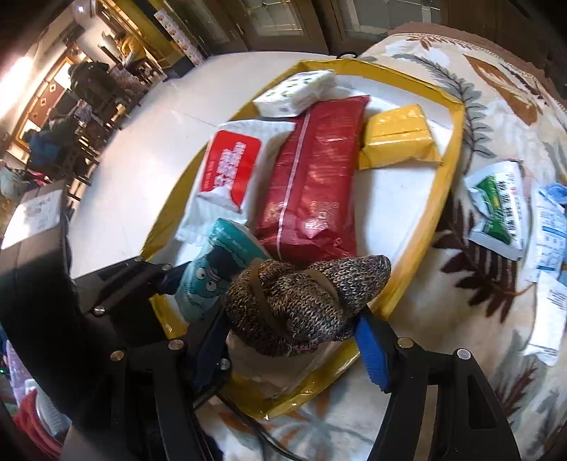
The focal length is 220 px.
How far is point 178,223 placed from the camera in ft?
0.66

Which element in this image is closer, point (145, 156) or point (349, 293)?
point (349, 293)

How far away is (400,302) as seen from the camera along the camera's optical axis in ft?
0.45

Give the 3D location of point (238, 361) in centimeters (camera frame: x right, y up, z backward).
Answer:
(-4.0, -9.4, -15.7)

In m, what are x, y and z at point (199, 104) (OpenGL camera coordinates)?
(-0.593, 0.941, -1.163)

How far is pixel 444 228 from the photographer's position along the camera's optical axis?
14.0cm

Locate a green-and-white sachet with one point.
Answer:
(500, 209)

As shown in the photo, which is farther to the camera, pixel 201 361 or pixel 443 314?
pixel 443 314

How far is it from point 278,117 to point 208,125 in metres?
1.07

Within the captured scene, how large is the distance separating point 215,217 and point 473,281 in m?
0.22

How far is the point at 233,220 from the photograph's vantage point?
6.84 inches

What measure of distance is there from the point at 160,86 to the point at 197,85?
118.9 cm

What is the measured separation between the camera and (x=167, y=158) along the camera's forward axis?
1061 mm

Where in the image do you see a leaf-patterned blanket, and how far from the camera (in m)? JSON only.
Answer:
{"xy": [471, 294], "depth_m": 0.119}

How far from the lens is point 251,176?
16.5cm

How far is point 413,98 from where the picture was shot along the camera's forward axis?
147mm

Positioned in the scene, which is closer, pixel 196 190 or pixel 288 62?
pixel 196 190

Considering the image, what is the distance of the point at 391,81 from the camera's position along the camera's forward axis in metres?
0.15

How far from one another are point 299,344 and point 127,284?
0.12 m
